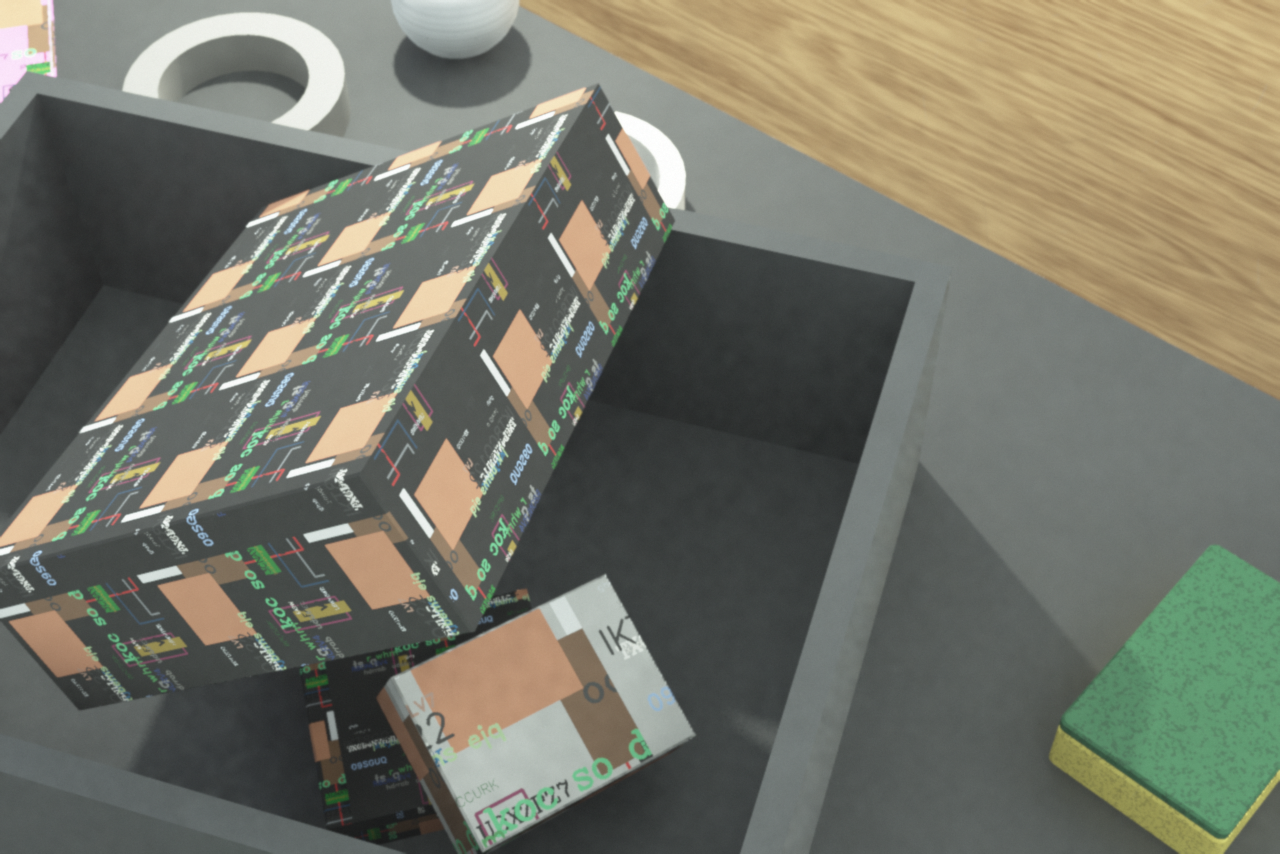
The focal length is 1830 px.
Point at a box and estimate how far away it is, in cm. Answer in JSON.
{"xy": [341, 416], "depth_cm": 54.6}
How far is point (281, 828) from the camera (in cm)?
55.4
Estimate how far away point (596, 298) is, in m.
0.641
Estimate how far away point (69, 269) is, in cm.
82.8
